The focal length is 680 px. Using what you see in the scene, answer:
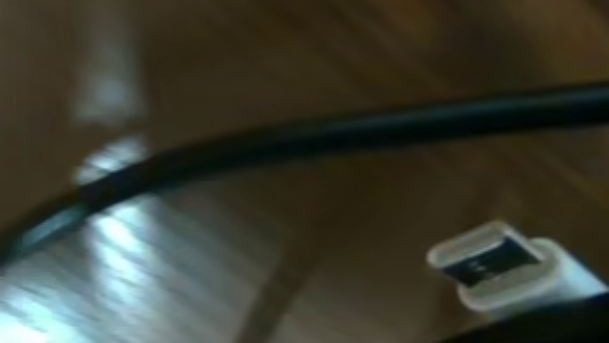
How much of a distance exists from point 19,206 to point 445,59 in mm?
63

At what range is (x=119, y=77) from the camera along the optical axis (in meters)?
0.089

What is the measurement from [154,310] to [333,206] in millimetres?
32

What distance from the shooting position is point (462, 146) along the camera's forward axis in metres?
0.095

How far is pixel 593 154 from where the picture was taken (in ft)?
0.317

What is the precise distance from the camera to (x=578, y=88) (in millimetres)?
92

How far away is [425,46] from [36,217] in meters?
0.060

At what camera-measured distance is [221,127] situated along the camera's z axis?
9.2cm

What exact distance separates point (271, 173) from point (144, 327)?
33 mm

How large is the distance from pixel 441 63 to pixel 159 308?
5.5 cm

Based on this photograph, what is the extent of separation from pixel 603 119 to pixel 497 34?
1.8cm

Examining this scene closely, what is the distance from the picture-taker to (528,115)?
9.3 centimetres

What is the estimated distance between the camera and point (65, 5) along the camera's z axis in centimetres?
8.5

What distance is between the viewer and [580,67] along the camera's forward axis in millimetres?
92

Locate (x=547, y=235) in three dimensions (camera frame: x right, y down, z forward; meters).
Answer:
(0.033, 0.009, 0.101)

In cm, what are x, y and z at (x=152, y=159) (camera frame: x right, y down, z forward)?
(-2.2, -0.2, 9.3)

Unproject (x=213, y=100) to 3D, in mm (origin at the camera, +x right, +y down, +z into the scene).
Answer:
(-13, -10, 91)

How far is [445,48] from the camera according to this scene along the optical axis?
0.090 meters
